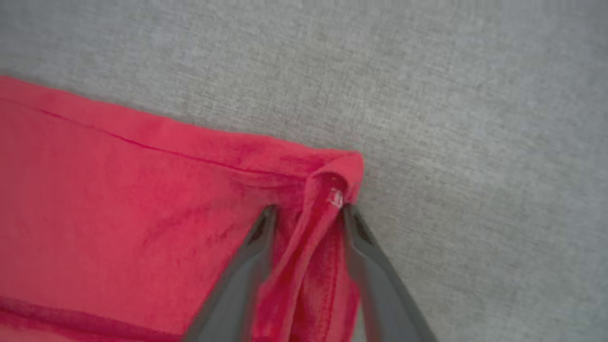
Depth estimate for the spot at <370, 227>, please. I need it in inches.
Its depth is about 3.9 in.
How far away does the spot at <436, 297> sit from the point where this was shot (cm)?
It's about 9.8 cm away.
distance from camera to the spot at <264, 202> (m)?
0.102 m or so.
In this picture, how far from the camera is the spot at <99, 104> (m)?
Estimated at 0.104 m.
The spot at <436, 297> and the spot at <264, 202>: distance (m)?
Close to 0.084 m.
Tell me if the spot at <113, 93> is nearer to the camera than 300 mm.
Yes
